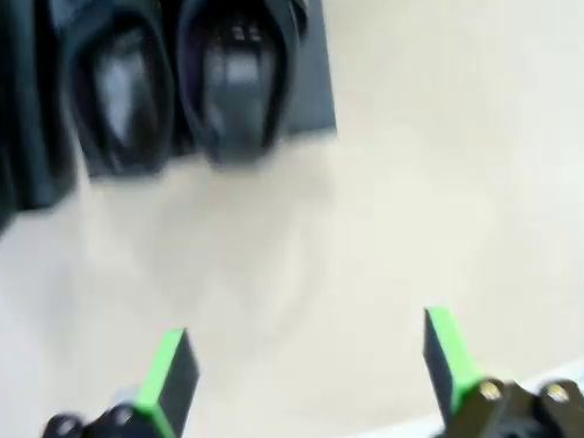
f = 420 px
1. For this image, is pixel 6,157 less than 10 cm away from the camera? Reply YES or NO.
NO
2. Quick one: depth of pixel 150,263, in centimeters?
40.0 cm
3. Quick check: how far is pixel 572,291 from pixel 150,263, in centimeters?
55.4 cm
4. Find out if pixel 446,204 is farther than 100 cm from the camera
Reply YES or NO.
NO
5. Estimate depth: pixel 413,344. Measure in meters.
0.465 m
